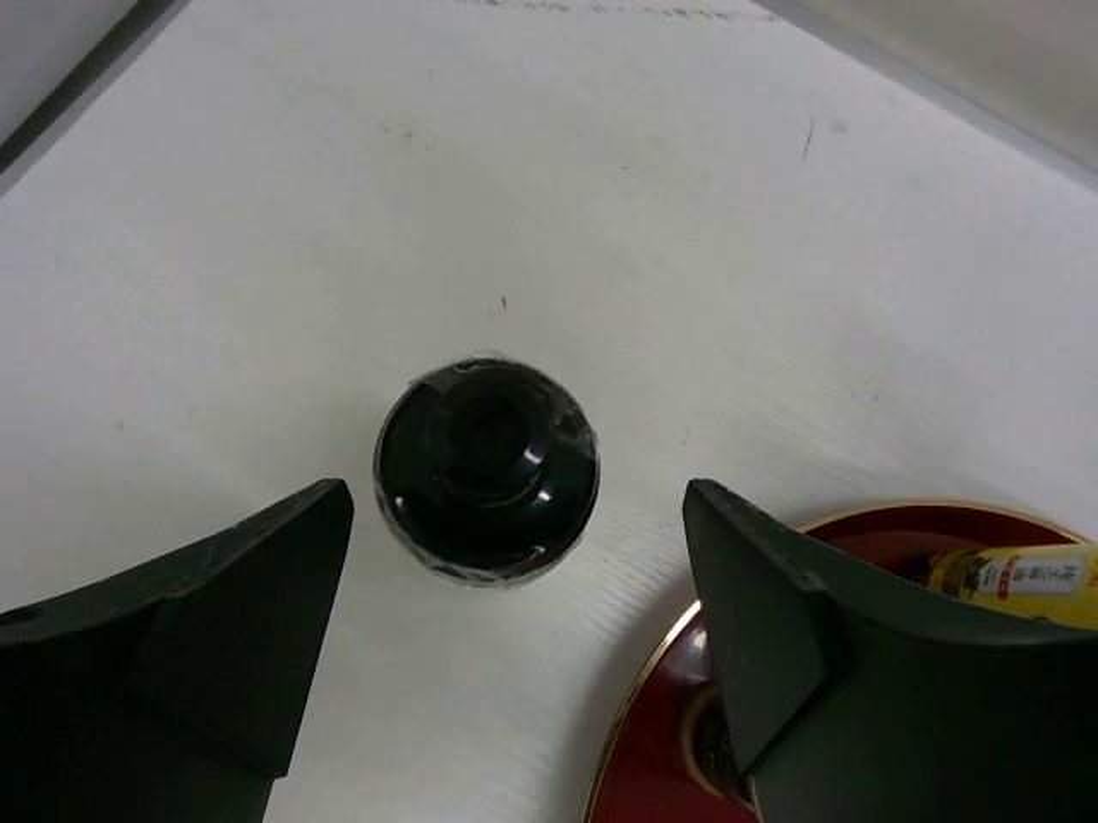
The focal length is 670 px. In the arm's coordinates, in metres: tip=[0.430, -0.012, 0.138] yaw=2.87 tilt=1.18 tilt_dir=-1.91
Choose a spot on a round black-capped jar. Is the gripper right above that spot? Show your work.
Round black-capped jar: pixel (489, 468)
Going straight down, the gripper lands at: (515, 495)
Gap right in the image ≈ -0.008 m
Gap up in the image ≈ 0.002 m
Image right, in the arm's axes = (cos(yaw), sin(yaw)) = (cos(2.87), sin(2.87)) = (-0.963, 0.268)
Image up, in the arm's axes = (-sin(yaw), cos(yaw)) = (-0.268, -0.963)
Move = gap right × image right + gap up × image up = -0.008 × (-0.963, 0.268) + 0.002 × (-0.268, -0.963) = (0.007, -0.004) m
Target = tip + move = (0.430, -0.012) + (0.007, -0.004) = (0.437, -0.016) m
Distance to move = √(0.007² + (-0.004)²) = 0.008 m
Lined up (within 0.02 m)? 0.008 < 0.02, so yes
